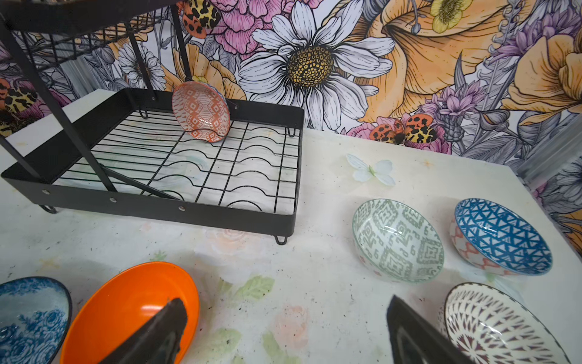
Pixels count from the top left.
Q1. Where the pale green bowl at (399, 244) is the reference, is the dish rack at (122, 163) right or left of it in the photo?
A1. left

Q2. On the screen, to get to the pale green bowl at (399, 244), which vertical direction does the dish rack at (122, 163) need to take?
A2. down

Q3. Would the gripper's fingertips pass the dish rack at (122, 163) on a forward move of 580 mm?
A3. yes

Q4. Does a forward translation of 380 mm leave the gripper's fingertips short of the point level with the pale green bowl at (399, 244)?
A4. no

